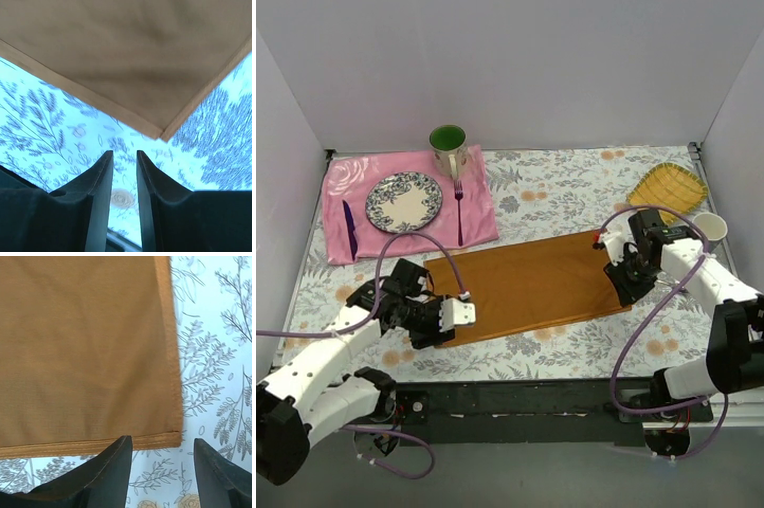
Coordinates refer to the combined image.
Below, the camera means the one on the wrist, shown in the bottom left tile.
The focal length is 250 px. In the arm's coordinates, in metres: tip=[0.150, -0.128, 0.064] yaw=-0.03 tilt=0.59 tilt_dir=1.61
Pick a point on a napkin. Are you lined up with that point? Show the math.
Napkin: at (60, 352)
Spot straight below the gripper: (165, 417)
Gap right in the picture ≈ -0.078 m
Gap up in the picture ≈ 0.050 m
Picture right, in the arm's axes = (cos(yaw), sin(yaw)) = (cos(-0.03), sin(-0.03)) = (1.000, -0.030)
Picture up, in the arm's axes = (-sin(yaw), cos(yaw)) = (0.030, 1.000)
Move = gap right * picture right + gap up * picture up = -0.078 * (1.000, -0.030) + 0.050 * (0.030, 1.000) = (-0.076, 0.052) m
New position = tip + move = (0.150, -0.128) + (-0.076, 0.052) = (0.074, -0.076) m
Length of the move = sqrt((-0.076)^2 + 0.052^2) = 0.092 m
Lined up (within 0.02 m)? 0.092 >= 0.02, so no
